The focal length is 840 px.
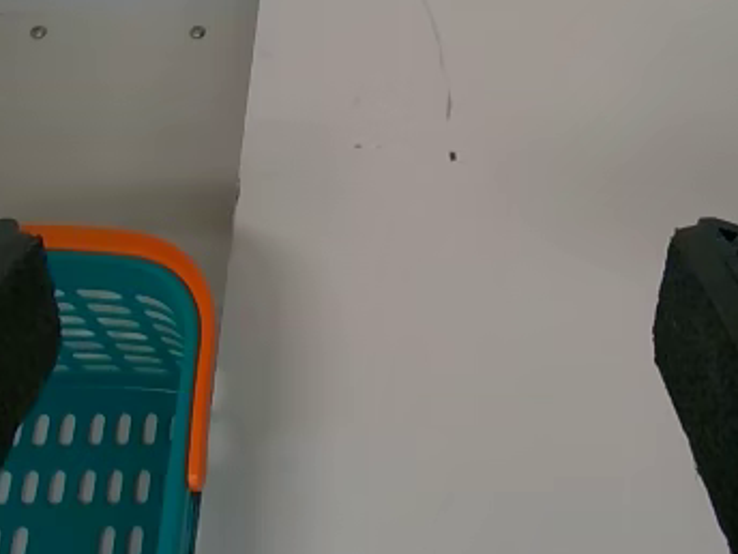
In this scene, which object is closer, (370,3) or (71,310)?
(71,310)

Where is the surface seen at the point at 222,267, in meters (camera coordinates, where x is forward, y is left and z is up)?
(0.638, 0.109, 0.009)

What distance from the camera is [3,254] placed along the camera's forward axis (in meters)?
0.106

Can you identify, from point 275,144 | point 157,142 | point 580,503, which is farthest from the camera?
point 157,142

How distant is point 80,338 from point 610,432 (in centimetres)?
29.0

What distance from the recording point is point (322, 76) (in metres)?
0.525

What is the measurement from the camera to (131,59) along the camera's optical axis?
0.713 meters

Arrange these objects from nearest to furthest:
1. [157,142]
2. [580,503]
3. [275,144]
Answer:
1. [580,503]
2. [275,144]
3. [157,142]

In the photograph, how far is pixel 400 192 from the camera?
0.492 meters

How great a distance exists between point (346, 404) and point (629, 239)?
7.27 inches

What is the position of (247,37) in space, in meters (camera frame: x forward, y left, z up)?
(0.716, 0.106, 0.208)

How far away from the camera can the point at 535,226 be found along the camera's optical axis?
48.0cm

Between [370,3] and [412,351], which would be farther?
[370,3]

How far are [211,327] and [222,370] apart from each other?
0.212ft

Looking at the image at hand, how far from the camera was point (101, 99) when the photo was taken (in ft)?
2.297

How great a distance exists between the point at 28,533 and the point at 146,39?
417mm

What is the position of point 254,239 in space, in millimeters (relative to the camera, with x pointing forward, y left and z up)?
(484, 65, 22)

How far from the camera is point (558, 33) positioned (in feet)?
1.738

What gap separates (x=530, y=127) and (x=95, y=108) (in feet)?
1.255

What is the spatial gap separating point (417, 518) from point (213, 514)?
0.327 ft

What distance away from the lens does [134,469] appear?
0.496 meters

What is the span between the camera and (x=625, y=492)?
1.395 feet

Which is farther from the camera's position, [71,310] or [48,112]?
[48,112]
